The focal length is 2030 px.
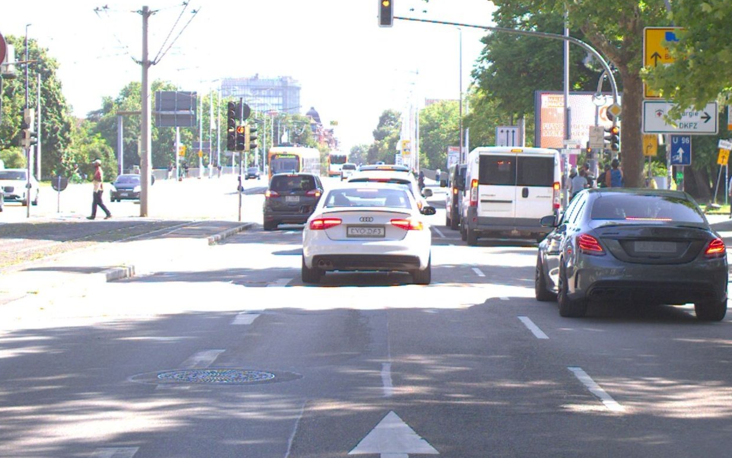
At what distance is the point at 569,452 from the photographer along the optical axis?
438 inches

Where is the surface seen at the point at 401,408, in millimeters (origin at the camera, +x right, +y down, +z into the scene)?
(227, 1140, 13004)

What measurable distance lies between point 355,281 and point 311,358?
11.1 metres

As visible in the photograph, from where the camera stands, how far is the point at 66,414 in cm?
1284

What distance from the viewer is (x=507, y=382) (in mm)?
14730

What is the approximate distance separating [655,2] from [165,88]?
19378 mm

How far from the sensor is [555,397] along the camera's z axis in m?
13.9

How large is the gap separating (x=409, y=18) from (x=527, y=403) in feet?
177

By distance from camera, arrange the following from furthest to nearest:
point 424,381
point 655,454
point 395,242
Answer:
point 395,242 > point 424,381 > point 655,454

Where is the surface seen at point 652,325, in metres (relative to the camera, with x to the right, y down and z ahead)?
(2.93, 0.98, 20.69)

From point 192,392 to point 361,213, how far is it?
13.6 meters

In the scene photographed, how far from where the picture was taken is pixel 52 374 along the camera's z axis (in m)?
15.4

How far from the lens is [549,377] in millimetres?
15243

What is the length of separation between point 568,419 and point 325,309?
32.5ft

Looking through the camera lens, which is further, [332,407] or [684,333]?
[684,333]

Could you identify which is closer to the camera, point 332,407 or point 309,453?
point 309,453

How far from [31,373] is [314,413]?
353 centimetres

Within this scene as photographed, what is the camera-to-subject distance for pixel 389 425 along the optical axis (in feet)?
39.9

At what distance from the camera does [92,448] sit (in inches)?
446

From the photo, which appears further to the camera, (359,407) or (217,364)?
(217,364)

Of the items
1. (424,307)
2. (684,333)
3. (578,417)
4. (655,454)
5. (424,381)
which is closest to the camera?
(655,454)

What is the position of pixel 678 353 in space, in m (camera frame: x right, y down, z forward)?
(2.72, 1.07, 17.66)

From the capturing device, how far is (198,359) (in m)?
16.4
